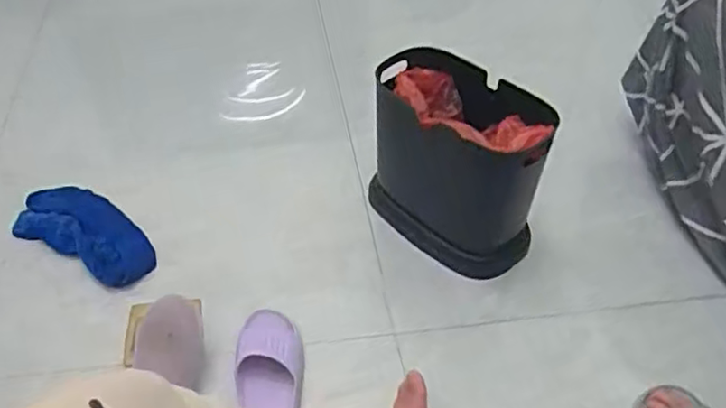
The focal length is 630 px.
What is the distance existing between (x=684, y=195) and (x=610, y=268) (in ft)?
0.602

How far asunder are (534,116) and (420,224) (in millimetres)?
297

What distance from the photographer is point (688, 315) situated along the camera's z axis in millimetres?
1079

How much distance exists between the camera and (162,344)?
3.207 ft

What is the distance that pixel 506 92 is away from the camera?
3.494 feet

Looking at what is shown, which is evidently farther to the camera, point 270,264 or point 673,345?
point 270,264

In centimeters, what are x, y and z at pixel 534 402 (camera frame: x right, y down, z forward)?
(24.8, 29.1, 96.2)

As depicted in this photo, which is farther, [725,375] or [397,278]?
[397,278]

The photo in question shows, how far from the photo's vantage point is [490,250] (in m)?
1.127

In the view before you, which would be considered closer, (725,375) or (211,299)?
(725,375)

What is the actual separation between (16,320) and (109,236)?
218 millimetres

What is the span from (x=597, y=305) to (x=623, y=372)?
4.93 inches

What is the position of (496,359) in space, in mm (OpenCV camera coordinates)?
(205, 244, 1017)

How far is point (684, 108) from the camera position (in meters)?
1.165

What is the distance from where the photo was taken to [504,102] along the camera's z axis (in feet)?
3.488

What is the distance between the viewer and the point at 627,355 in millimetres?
1019

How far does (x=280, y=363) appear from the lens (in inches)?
37.33

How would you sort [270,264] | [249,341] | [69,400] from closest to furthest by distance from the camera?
[69,400]
[249,341]
[270,264]

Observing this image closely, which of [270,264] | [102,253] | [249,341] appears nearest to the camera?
[249,341]

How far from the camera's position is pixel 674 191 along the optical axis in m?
1.202

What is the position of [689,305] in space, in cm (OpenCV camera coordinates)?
(52.2, 16.5, 109.3)

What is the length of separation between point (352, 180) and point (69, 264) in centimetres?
57.2

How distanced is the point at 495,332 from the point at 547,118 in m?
0.348
